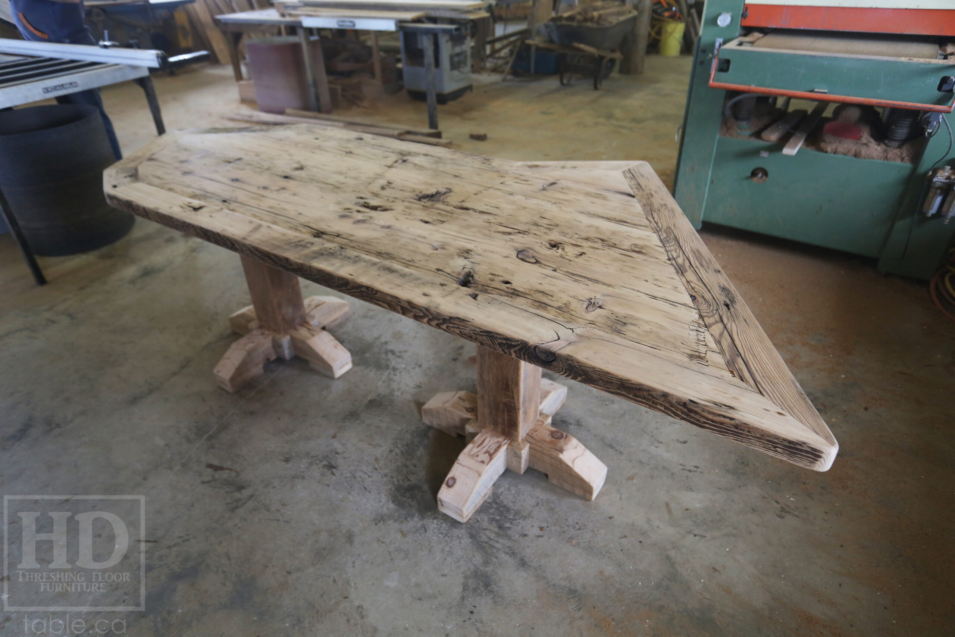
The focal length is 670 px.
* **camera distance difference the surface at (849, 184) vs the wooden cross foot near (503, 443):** 0.77 m
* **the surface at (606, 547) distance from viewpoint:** 1.76 m
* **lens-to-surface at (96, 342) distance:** 2.56 m
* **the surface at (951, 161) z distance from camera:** 2.47 m
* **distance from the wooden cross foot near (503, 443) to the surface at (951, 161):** 1.99 m
